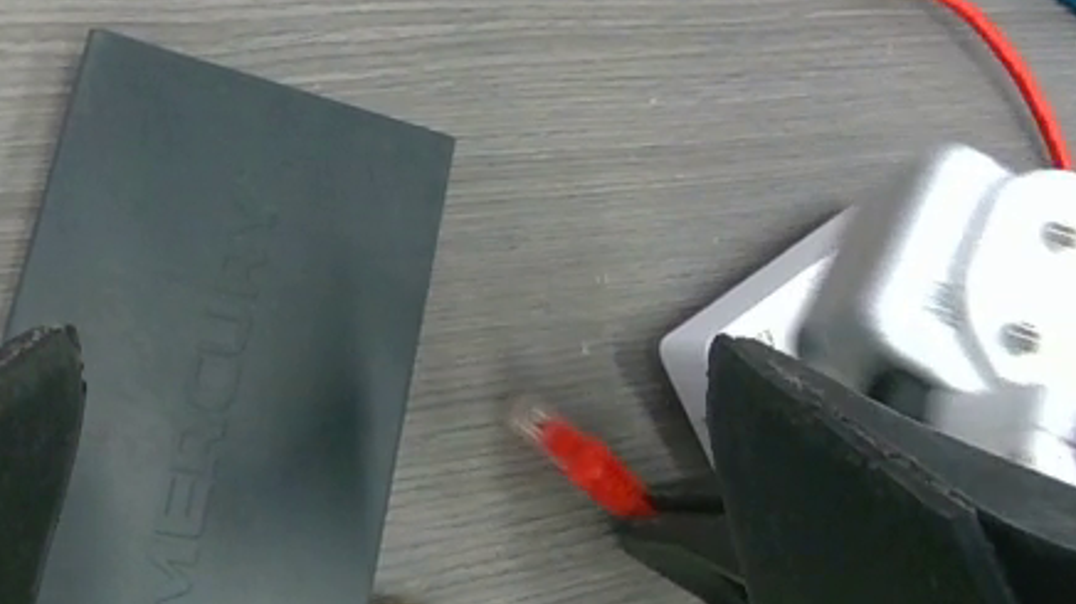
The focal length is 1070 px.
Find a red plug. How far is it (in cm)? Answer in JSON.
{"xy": [581, 454], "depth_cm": 29.4}
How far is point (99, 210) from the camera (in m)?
0.255
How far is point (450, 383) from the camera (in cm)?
30.4
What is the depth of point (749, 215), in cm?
35.0
